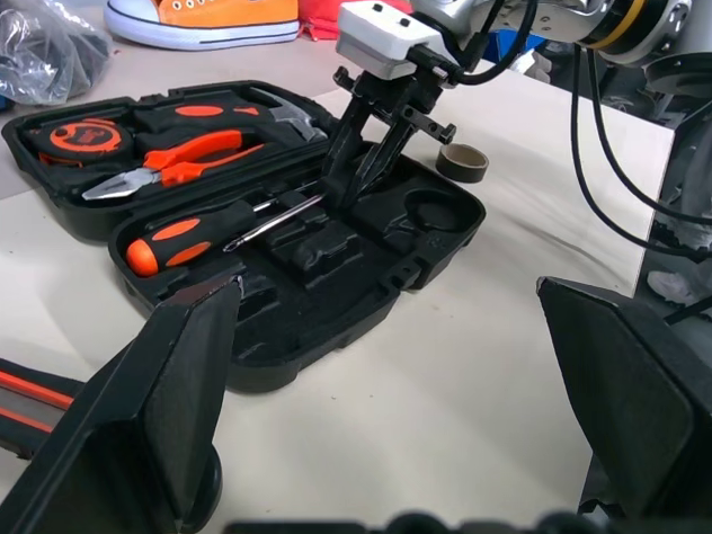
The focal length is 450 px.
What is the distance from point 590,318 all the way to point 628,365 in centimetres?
1.3

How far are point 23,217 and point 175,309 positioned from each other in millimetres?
265

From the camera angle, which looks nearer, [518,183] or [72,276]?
[72,276]

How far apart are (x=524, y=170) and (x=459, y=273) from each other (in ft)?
0.646

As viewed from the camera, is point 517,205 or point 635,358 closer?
point 635,358

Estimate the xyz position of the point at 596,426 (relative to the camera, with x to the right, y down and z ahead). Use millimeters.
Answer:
(44, 29, 80)

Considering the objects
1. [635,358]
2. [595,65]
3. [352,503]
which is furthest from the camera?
[595,65]

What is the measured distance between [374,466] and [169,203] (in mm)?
192

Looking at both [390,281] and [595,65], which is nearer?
[390,281]

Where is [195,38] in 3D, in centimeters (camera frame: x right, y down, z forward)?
(-20.0, -28.5, 55.1)

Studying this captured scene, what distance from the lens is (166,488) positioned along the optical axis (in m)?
0.065

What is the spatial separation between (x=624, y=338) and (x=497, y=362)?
186 mm

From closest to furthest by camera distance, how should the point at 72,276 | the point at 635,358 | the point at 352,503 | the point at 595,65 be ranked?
1. the point at 635,358
2. the point at 352,503
3. the point at 72,276
4. the point at 595,65

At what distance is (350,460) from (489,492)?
2.46 inches

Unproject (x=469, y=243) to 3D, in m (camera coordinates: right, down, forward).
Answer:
(0.084, -0.017, 0.331)

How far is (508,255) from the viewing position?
1.076 ft

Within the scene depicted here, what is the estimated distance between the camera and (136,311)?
0.233 metres

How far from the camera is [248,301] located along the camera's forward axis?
0.767 ft

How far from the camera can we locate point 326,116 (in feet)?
1.316

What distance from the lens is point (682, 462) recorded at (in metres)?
0.061

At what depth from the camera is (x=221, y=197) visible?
29.1 centimetres

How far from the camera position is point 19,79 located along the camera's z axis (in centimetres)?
32.8

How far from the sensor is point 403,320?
0.262 metres
